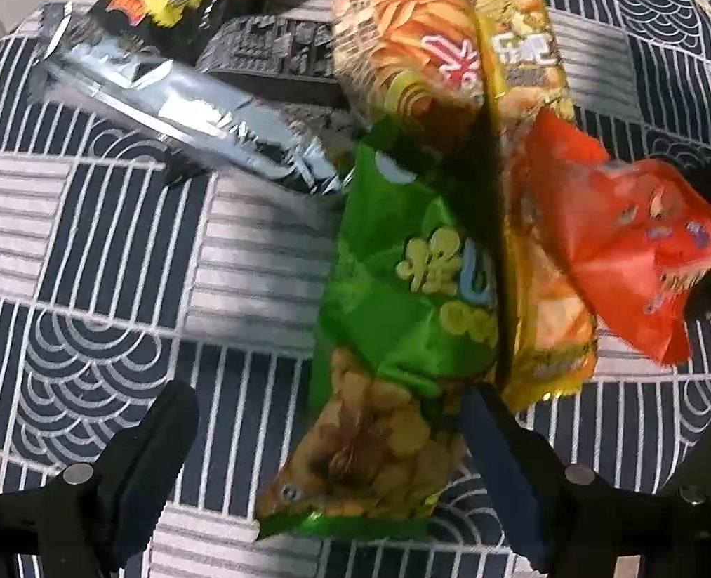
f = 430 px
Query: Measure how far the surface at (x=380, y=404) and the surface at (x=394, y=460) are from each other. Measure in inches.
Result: 0.6
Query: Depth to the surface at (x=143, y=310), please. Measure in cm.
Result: 16.3
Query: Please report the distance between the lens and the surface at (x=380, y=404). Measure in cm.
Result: 11.0
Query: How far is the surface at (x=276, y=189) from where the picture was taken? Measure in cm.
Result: 14.0
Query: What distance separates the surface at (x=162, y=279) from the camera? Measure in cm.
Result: 16.8
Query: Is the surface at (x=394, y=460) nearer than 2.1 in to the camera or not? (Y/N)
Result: N
